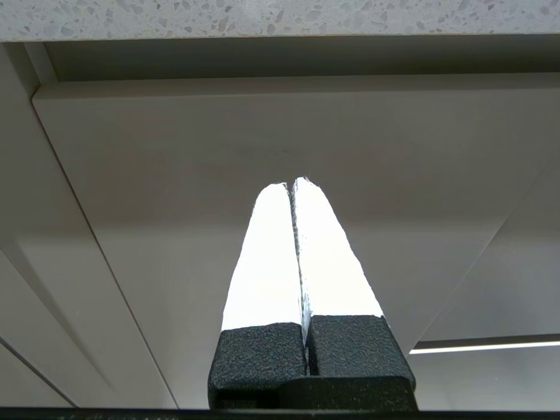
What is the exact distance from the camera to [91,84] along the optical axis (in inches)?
7.31

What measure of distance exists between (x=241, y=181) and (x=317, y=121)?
59mm

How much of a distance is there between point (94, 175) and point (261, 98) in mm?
107

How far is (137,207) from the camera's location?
24.0 cm

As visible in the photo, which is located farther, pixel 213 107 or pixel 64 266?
pixel 64 266

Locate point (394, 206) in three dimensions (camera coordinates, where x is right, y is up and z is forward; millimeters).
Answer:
(78, 2, 265)

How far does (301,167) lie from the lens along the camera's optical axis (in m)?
0.228

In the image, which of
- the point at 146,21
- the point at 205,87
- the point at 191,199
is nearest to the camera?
the point at 146,21

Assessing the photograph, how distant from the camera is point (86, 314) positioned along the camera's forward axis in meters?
0.339

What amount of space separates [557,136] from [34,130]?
11.52 inches

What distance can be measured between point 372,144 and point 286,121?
0.175ft

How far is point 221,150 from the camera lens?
0.695 feet

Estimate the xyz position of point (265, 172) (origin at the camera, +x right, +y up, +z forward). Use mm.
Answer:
(-9, 22, 228)

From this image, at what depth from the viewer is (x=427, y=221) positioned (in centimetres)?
28.3

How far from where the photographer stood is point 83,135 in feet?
0.636

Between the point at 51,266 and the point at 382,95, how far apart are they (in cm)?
26.1

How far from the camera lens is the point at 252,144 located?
0.693 ft

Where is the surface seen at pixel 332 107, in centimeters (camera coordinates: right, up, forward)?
(2.7, 5.3, 19.9)

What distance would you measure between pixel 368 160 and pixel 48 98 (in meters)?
0.174

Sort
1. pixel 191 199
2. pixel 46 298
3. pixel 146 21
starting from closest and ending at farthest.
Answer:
pixel 146 21 < pixel 191 199 < pixel 46 298

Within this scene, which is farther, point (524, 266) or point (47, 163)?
point (524, 266)

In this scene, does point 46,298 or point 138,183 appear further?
point 46,298

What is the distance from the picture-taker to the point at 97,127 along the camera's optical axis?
191 mm
